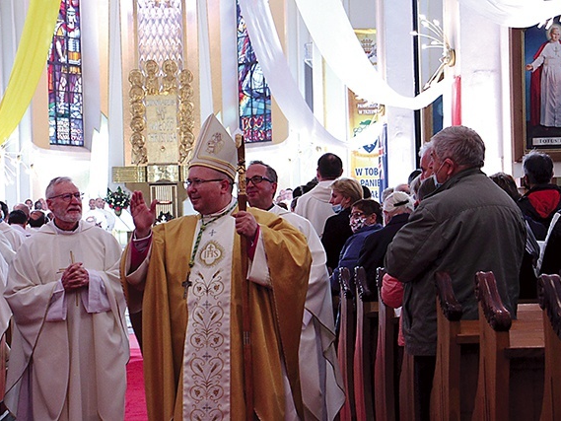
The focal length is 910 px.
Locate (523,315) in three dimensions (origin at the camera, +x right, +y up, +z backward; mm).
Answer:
(939, -409, -3531)

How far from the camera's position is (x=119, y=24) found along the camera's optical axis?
860 inches

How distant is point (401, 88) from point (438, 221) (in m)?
9.90

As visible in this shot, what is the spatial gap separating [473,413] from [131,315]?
1.57 meters

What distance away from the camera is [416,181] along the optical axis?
4.66 meters

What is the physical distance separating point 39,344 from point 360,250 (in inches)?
69.2

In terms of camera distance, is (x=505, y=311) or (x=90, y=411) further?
(x=90, y=411)

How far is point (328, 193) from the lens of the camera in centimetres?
678

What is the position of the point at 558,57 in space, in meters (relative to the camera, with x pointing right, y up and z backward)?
(2.50, 1.38, -8.21)

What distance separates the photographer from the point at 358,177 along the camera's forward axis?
15.8m

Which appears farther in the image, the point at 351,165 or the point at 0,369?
the point at 351,165

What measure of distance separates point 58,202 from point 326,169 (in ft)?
7.24

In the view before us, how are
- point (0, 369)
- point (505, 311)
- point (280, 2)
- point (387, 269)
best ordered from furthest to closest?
point (280, 2)
point (0, 369)
point (387, 269)
point (505, 311)

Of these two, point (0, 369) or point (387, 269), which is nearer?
point (387, 269)

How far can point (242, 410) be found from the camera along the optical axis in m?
3.64

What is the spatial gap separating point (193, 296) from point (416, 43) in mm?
10125

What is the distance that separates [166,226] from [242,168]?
552 mm

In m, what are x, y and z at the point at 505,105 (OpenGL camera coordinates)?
(2.23, 1.04, -9.04)

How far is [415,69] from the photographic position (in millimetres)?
13310

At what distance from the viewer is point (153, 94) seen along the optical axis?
860 inches

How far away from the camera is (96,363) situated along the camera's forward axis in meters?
4.78

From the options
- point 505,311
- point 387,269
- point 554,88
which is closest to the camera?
point 505,311

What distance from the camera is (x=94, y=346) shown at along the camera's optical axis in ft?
15.7
